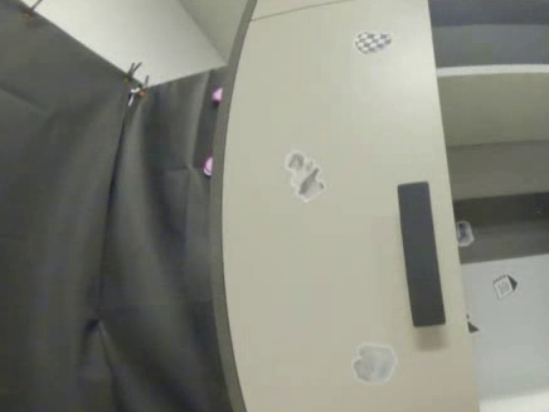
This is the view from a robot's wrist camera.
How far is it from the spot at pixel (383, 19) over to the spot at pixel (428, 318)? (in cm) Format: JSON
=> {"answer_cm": 45.7}
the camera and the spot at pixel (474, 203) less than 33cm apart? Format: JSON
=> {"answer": false}
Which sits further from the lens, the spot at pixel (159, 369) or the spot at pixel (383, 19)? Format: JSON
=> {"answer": "spot at pixel (159, 369)"}
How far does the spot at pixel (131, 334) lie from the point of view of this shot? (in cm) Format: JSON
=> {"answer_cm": 110.0}
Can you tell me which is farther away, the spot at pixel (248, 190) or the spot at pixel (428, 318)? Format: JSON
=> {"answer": "spot at pixel (248, 190)"}
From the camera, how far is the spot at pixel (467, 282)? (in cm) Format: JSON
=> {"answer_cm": 65.9}
